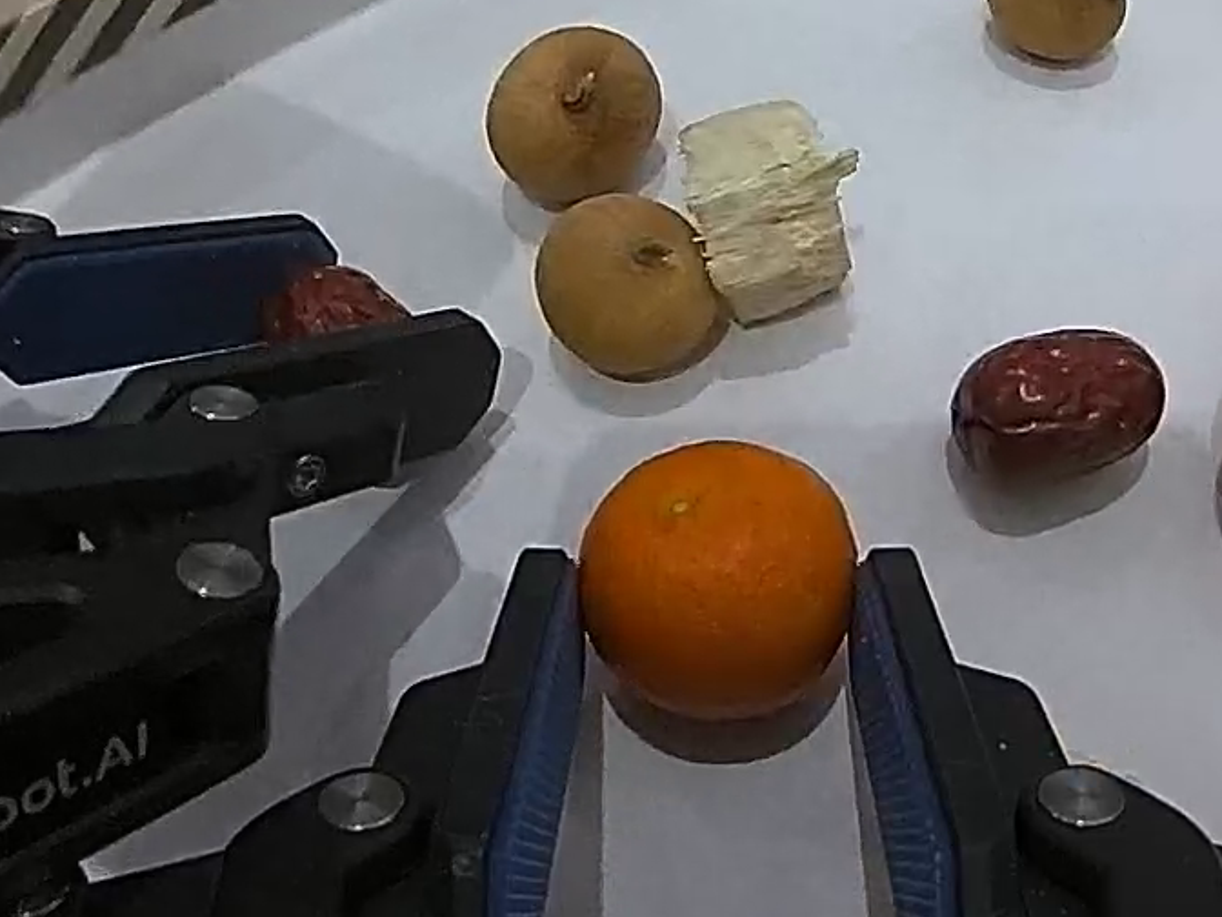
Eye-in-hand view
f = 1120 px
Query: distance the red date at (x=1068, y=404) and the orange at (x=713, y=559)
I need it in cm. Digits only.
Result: 4.8
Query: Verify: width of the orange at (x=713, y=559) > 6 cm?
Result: No.
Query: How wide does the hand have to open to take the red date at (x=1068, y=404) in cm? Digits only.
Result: 1.8
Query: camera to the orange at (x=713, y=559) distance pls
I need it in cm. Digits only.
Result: 11.3
